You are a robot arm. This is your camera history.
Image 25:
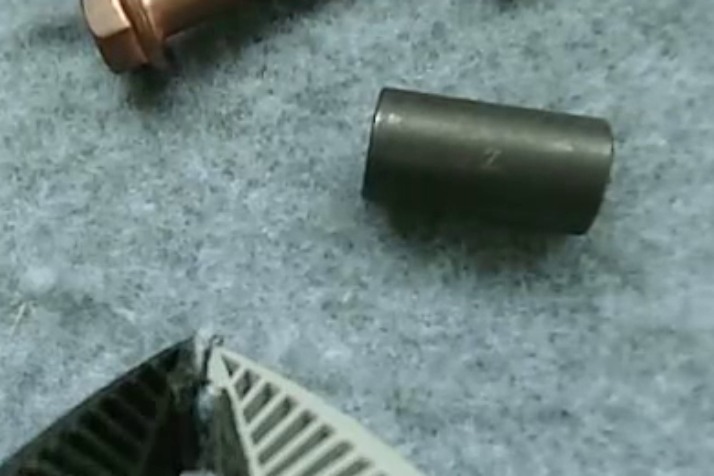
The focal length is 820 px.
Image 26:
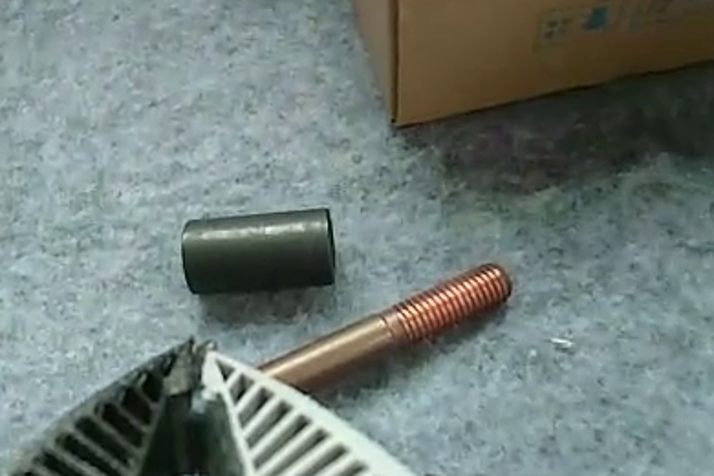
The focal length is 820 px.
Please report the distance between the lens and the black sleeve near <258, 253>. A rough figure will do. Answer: 7 in
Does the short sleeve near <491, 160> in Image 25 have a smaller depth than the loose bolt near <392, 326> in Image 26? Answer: Yes
